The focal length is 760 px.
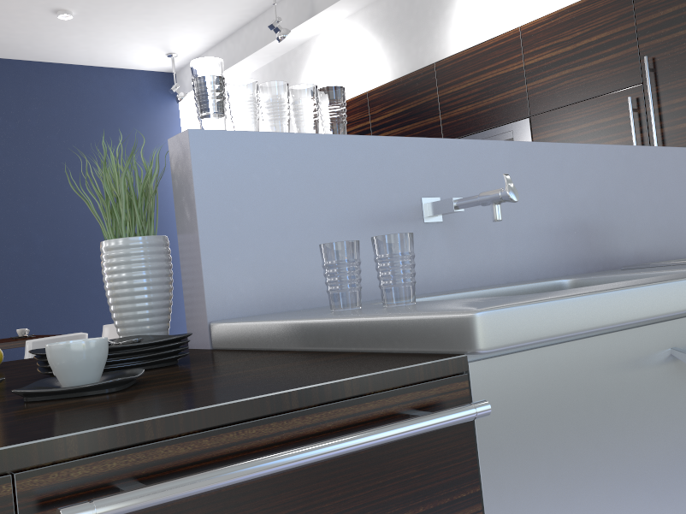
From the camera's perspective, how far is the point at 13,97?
24.5 feet

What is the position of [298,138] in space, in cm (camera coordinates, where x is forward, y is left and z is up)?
(169, 10, 26)

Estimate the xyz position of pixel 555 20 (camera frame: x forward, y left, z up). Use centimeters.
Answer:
(477, -132, 148)

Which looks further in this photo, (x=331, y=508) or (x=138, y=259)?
(x=138, y=259)

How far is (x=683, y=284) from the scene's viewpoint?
1218 mm

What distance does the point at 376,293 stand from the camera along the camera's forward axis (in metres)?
1.78

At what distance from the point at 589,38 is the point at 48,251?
5456mm

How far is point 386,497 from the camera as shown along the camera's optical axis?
0.85 metres

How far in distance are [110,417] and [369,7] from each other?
599cm

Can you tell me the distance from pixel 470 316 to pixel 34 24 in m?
6.74

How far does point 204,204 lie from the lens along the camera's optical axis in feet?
5.03

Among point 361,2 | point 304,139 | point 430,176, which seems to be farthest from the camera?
point 361,2

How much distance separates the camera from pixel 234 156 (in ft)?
5.20

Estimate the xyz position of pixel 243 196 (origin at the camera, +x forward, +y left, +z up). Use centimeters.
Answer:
(159, 21, 13)

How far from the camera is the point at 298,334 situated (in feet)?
4.11

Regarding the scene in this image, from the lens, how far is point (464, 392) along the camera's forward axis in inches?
37.1

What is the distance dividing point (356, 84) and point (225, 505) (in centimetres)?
599

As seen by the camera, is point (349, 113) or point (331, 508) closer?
point (331, 508)

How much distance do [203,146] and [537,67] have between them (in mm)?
3823

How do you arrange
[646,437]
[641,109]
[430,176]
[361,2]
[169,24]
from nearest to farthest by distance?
[646,437], [430,176], [641,109], [361,2], [169,24]

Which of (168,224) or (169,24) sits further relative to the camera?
(168,224)

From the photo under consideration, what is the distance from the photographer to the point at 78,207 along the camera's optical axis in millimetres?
7754

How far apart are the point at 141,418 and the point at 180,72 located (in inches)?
324
